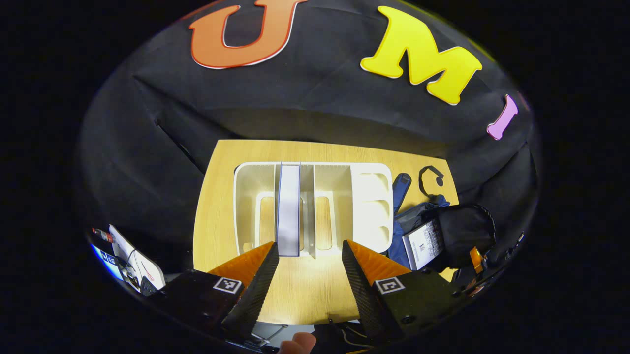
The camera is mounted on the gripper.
The distance between the lens and the spot at pixel x=264, y=182 is 39 centimetres.
From the viewpoint of this photo, the spot at pixel x=293, y=279 is 35 centimetres away.
The distance between the lens and the spot at pixel x=442, y=185 is 54 centimetres.
Taking the spot at pixel x=244, y=215 as the reference, the spot at pixel x=200, y=220 is farther away by 5 centimetres.
Looking through the camera, the spot at pixel x=345, y=92 is about 31 centimetres away.
Along the camera's viewing axis, the spot at pixel x=396, y=213 is 47 centimetres out.
